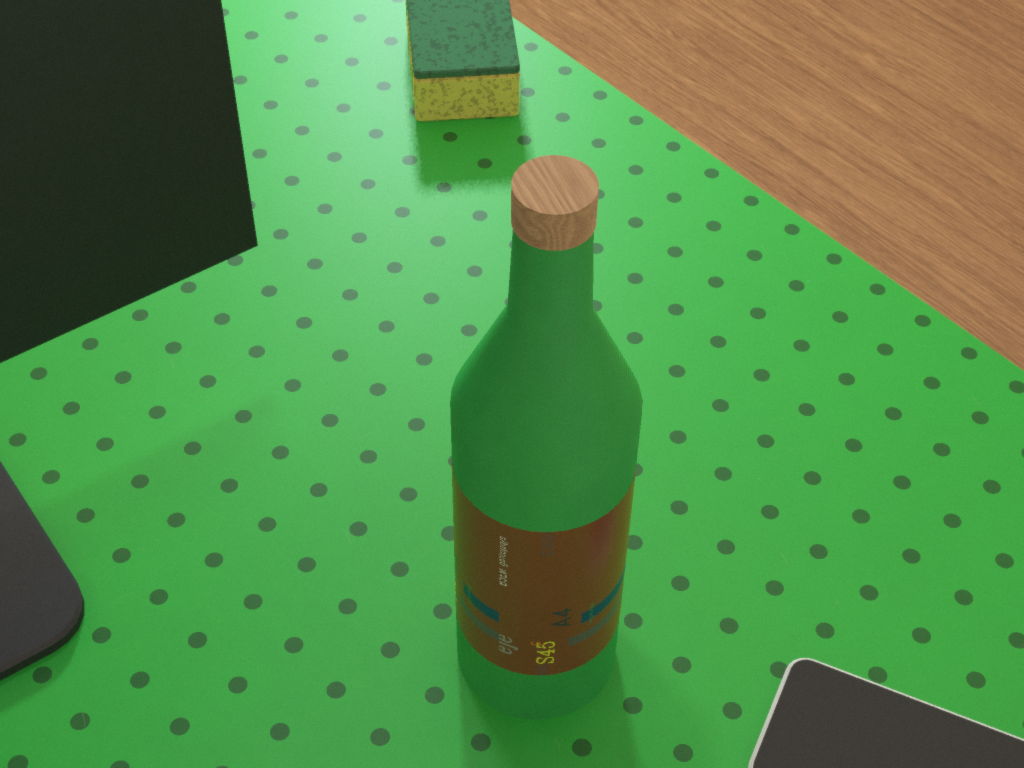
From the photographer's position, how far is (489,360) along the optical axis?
0.622 metres

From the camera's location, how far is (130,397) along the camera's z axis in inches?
35.19

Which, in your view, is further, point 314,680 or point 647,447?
point 647,447

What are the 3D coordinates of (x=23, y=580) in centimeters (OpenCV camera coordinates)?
(-23.8, 9.6, 80.5)

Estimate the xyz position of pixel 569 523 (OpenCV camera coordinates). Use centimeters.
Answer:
(2.3, 5.5, 65.3)

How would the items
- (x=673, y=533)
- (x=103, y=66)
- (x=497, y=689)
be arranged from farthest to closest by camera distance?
(x=673, y=533), (x=497, y=689), (x=103, y=66)

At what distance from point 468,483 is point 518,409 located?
5.3 centimetres

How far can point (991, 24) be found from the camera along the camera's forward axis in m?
2.194

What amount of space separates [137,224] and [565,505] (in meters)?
0.253

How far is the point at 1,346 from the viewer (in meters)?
0.754

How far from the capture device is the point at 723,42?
2164 mm

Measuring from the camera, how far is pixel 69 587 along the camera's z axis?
0.802 m

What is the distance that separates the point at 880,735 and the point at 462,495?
0.781 feet

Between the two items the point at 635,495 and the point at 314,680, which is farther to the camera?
the point at 635,495

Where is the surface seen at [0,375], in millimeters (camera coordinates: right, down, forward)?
(-280, -5, 903)

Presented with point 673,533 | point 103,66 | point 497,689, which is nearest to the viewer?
point 103,66

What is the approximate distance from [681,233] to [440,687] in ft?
1.101

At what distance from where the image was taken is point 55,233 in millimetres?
729

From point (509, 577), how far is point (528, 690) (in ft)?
0.290

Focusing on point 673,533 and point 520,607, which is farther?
point 673,533

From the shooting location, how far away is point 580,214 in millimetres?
559

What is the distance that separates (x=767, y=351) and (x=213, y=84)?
1.160ft

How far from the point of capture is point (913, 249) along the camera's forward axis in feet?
6.289
